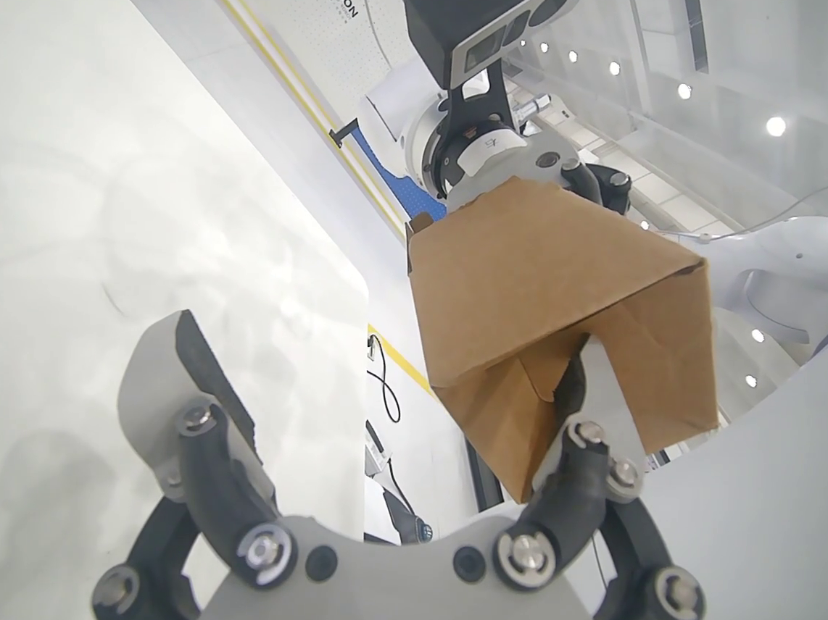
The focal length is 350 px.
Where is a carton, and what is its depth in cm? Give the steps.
Location: (551, 292)
Opposite edges: (428, 373), (707, 268)
Span in pixels = √((707 − 428)² + (373 − 268)²) = 298 px
Actual span ≈ 8.1 cm
Distance = focal length × actual span ÷ span in pixels = 350 × 8.1 ÷ 298 = 9.5 cm
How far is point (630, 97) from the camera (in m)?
4.719
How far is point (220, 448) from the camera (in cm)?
7.2
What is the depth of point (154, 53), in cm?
37.0
